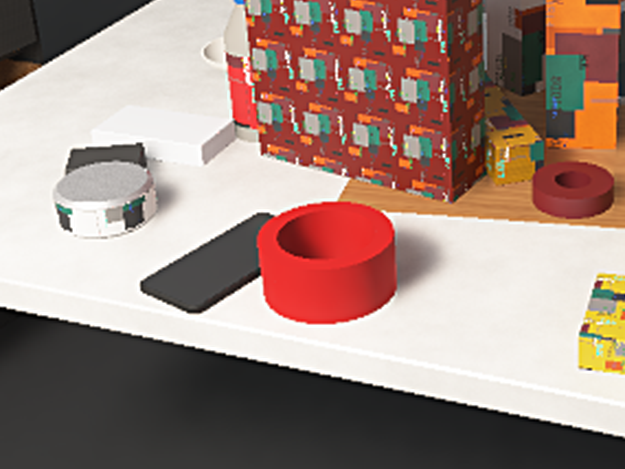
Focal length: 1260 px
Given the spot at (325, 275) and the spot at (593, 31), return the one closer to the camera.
the spot at (325, 275)

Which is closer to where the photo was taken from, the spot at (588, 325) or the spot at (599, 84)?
the spot at (588, 325)

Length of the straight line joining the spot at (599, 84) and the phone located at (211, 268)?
approx. 395 mm

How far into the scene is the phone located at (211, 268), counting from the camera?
approx. 1019 mm

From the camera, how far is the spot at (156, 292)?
approx. 996 mm

